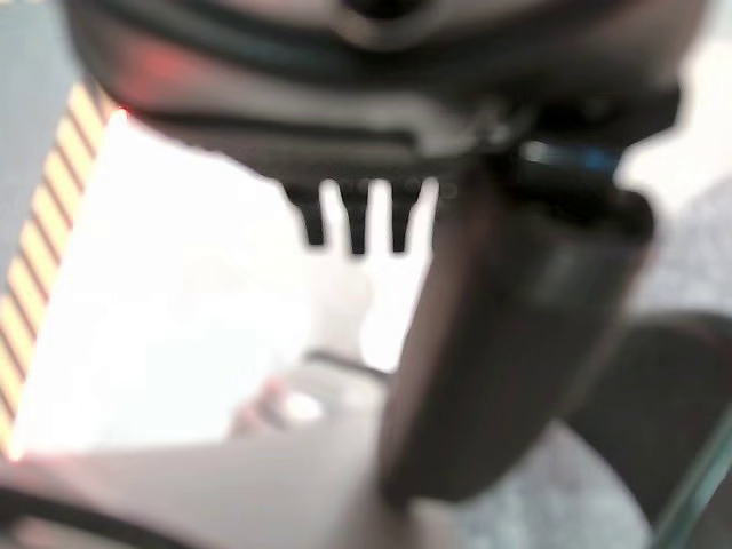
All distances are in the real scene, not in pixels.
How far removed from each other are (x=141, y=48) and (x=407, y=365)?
0.260 feet

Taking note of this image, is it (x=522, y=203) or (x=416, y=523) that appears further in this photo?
(x=416, y=523)

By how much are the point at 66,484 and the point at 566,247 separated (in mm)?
124

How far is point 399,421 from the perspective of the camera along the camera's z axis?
0.099 metres

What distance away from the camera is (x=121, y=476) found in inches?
3.79

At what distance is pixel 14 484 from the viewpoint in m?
0.080

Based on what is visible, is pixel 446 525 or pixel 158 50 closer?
pixel 158 50

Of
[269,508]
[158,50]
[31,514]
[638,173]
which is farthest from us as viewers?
[638,173]

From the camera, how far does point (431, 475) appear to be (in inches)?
3.79

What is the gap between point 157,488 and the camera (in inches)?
3.81

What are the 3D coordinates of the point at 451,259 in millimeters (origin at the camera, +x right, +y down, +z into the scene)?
(13, -5, 64)

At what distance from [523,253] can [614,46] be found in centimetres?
2.4

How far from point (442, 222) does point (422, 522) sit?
12.6 centimetres

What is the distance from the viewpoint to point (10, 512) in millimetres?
75

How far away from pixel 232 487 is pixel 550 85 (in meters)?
0.130

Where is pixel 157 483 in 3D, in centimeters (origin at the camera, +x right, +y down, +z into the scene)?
(-6.4, 5.6, 9.9)

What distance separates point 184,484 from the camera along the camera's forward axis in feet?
0.335

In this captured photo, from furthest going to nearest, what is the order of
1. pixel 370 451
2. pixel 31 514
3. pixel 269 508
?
pixel 370 451 > pixel 269 508 > pixel 31 514

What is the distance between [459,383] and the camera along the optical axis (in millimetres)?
74

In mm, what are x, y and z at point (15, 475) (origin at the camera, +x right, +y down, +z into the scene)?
(-90, 46, 82)

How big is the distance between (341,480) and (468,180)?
0.124 metres

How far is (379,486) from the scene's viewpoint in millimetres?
139

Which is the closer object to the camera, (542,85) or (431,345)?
(542,85)
